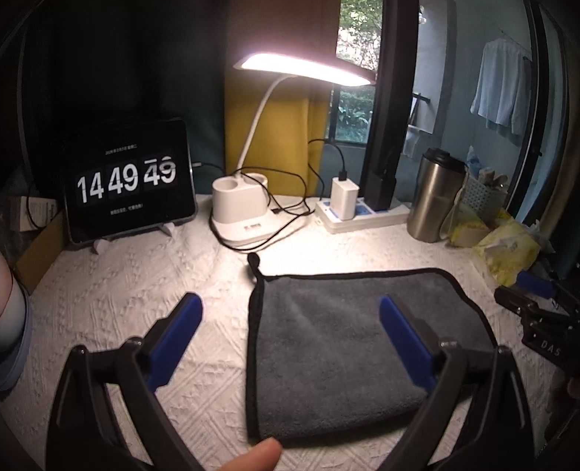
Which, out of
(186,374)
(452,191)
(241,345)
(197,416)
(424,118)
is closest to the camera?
(197,416)

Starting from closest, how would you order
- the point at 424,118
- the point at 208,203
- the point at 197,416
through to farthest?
the point at 197,416 → the point at 208,203 → the point at 424,118

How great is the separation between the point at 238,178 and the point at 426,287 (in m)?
0.328

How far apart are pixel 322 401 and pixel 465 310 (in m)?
0.221

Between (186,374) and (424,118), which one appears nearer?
(186,374)

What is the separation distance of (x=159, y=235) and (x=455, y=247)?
1.780 ft

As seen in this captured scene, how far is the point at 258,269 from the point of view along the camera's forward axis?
27.1cm

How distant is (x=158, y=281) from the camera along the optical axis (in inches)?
10.06

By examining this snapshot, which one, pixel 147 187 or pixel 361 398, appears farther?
pixel 147 187

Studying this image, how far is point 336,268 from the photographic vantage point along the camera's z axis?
1.006 ft

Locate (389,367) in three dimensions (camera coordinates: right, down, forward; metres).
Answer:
(0.095, 0.126, 0.175)

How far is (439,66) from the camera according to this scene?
1336 mm

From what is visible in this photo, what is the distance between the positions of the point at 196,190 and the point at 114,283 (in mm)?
247

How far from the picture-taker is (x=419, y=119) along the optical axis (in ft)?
5.993

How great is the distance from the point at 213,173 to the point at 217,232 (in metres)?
0.131

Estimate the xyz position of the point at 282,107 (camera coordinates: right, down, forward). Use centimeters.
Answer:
(-1.1, -18.8, 29.6)

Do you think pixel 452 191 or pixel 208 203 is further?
pixel 208 203

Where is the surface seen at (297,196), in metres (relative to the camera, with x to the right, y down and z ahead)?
(0.013, -0.075, 0.430)

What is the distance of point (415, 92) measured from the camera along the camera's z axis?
1764mm

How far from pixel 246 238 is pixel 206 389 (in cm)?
21.8

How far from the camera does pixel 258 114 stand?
284 mm

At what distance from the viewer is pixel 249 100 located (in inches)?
11.60

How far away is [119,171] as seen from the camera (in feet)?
0.933
